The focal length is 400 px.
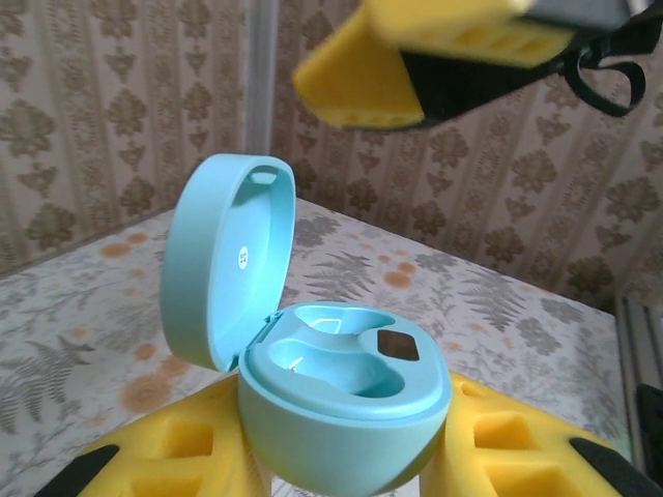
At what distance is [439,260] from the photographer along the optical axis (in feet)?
2.208

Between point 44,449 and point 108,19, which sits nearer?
point 44,449

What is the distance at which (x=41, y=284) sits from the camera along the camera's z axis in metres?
0.492

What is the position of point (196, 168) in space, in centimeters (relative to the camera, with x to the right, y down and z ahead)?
(-26.4, -15.4, 76.6)

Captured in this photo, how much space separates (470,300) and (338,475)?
0.565 metres

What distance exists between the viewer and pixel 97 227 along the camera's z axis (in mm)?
627

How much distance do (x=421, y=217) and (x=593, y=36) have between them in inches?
25.88

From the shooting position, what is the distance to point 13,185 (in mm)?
504

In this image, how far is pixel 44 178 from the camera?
53.1 centimetres

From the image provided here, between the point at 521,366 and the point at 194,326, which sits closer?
the point at 194,326

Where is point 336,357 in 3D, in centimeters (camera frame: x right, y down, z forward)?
(0.0, 2.1, 7.7)

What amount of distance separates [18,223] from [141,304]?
21.0 centimetres

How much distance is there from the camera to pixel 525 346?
0.519m

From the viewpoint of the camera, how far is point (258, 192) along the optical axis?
93 mm

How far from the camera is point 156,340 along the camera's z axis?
44.3cm

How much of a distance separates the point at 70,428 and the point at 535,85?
0.700 metres

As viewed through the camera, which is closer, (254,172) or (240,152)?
(254,172)
